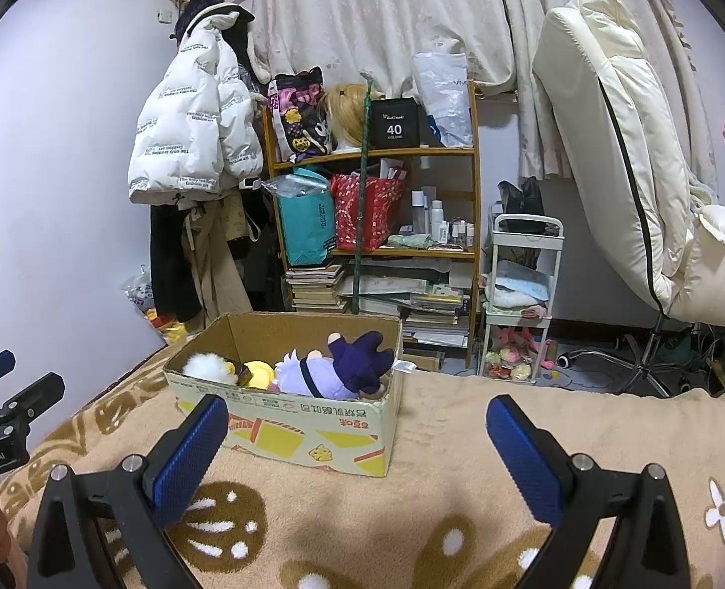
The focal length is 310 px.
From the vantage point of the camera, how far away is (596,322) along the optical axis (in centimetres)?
106.7

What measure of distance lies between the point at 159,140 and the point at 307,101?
0.489 m

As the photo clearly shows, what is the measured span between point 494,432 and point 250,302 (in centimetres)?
120.8

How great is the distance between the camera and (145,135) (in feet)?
2.097

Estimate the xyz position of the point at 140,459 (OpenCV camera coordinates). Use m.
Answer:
(-0.062, 0.045, 0.060)

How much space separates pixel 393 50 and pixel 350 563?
1242 mm

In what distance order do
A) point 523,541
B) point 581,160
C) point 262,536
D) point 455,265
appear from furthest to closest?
point 455,265 > point 581,160 > point 262,536 > point 523,541

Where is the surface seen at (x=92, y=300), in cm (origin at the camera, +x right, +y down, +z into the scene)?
(-104.7, 0.7, 85.7)

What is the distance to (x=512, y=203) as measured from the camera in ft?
2.305

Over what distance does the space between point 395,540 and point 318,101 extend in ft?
3.764

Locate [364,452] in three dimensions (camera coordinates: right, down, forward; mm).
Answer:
(2, 144, 256)

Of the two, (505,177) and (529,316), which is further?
(505,177)

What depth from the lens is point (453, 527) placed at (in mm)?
211

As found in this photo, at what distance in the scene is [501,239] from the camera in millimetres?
717

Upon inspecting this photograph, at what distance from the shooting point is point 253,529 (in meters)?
0.214

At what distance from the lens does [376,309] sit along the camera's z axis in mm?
1096

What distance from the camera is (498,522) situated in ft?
0.672

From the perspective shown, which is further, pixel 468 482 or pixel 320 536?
pixel 468 482

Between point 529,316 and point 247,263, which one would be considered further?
point 247,263

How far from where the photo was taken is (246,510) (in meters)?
0.233

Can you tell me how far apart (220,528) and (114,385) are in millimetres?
1201

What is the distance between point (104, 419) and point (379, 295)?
90.9 centimetres

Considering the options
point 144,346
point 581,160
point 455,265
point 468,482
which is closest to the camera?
point 468,482
